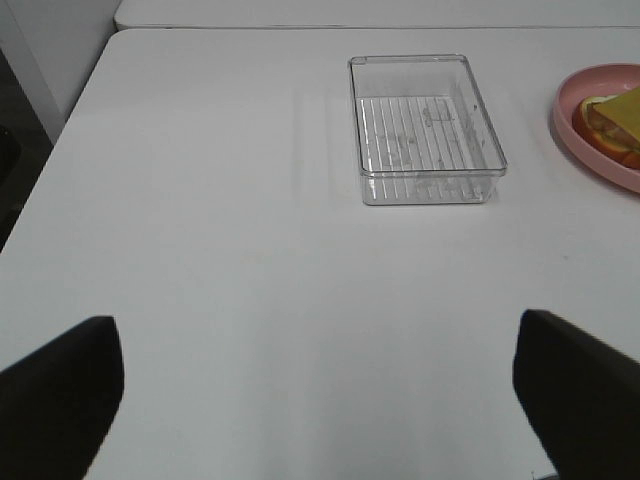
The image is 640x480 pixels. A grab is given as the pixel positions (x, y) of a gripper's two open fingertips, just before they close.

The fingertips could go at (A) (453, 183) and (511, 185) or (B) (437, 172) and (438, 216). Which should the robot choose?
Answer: B

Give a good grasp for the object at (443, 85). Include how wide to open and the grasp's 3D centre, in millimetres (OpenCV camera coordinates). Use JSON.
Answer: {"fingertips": [[446, 115], [495, 118]], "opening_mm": 52, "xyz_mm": [165, -109, 534]}

